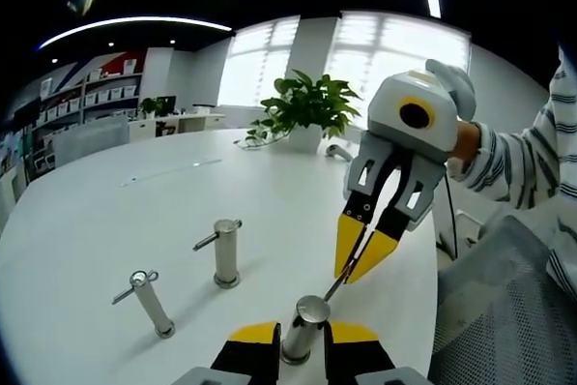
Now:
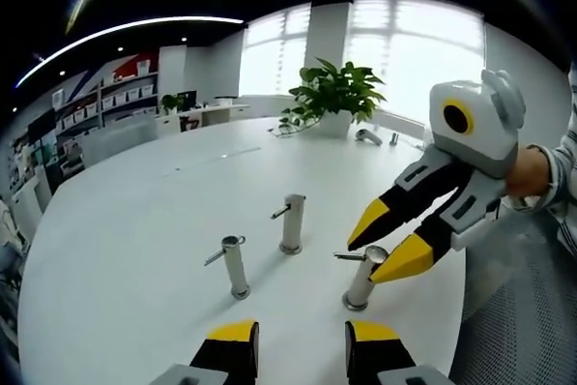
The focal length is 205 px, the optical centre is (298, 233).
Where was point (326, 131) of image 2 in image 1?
[294, 145]
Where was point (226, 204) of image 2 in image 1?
[170, 222]
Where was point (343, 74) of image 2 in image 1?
[318, 87]
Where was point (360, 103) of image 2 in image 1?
[333, 117]
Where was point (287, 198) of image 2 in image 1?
[216, 225]
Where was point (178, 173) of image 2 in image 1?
[133, 183]
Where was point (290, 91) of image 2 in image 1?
[262, 102]
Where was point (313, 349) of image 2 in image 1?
out of view
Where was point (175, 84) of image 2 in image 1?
[157, 87]
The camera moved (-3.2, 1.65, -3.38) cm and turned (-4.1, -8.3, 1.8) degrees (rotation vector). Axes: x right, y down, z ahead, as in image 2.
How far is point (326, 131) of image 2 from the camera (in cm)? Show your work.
In image 1: (294, 145)
Lens distortion: too large to triangulate
Estimated depth ≈ 79.2 cm
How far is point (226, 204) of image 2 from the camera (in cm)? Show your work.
In image 1: (170, 222)
Lens distortion: too large to triangulate
Estimated depth ≈ 30.4 cm
